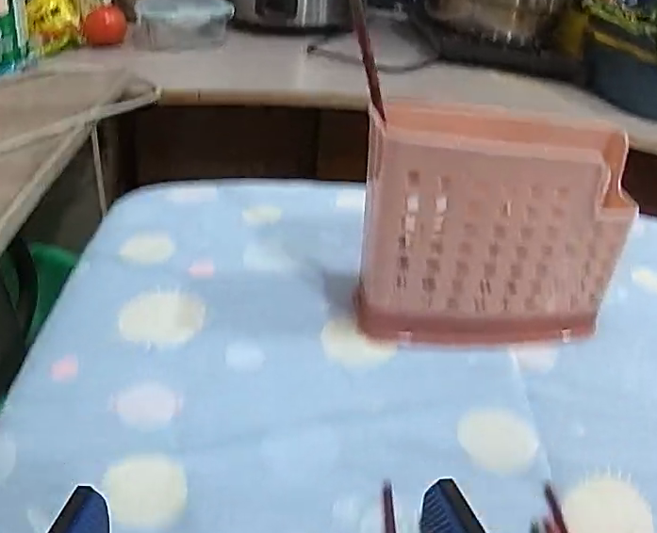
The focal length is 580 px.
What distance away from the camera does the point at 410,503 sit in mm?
283

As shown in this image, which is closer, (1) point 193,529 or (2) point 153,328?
(1) point 193,529

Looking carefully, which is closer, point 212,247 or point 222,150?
point 212,247

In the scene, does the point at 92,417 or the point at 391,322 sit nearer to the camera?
the point at 92,417

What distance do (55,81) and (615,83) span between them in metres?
0.839

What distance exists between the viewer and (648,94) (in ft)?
2.687

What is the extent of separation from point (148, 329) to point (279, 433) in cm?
12.7

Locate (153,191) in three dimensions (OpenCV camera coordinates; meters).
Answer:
(-0.170, -0.076, 0.549)

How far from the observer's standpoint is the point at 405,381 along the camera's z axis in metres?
0.358

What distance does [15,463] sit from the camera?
0.902 ft

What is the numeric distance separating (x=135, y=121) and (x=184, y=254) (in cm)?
45.8

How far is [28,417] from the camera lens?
0.997 ft

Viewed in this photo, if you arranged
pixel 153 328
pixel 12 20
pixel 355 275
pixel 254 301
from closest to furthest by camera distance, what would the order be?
pixel 153 328
pixel 254 301
pixel 355 275
pixel 12 20

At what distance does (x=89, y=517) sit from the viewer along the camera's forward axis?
0.099m

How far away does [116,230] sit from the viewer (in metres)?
0.485

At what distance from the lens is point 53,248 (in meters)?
0.725

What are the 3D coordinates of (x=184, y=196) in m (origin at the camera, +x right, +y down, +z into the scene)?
(-0.136, -0.069, 0.542)

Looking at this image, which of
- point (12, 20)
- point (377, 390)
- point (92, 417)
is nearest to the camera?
point (92, 417)

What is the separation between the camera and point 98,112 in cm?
53.8

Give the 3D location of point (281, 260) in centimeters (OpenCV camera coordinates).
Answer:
(-3.7, -0.5, 46.0)

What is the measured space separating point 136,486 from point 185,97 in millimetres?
541

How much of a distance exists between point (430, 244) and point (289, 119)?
0.551 m

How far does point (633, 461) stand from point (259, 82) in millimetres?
618
